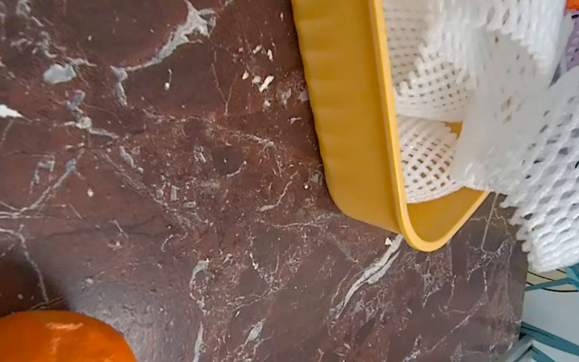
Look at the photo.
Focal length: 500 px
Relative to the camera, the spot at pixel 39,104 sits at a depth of 19 centimeters.
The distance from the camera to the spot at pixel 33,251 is 20 centimeters.
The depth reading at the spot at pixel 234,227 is 28 centimeters.
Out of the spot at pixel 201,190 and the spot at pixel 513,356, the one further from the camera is the spot at pixel 513,356.
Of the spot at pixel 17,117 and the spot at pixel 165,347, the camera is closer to the spot at pixel 17,117.
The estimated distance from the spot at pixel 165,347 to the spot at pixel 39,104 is 13 centimeters.
